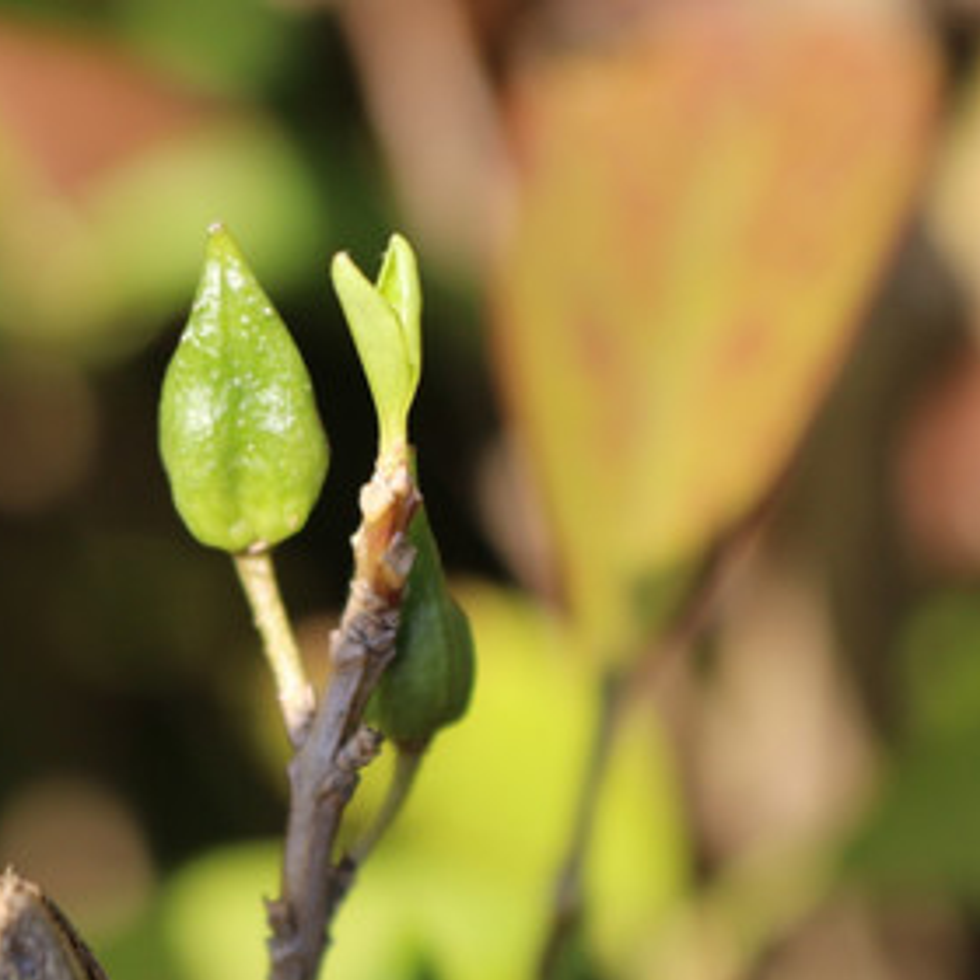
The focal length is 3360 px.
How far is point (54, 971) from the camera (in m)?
0.150
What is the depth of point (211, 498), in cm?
16.5
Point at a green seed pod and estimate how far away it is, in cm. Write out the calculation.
Location: (239, 414)
Edges: (222, 229), (253, 547)
Span in the image = √((253 − 222)² + (547 − 229)²) = 320 px
Real span ≈ 1.6 cm
Distance from the camera = focal length × real span / span in the image = 3360 × 1.6 / 320 = 16.8 cm
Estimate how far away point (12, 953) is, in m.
0.149
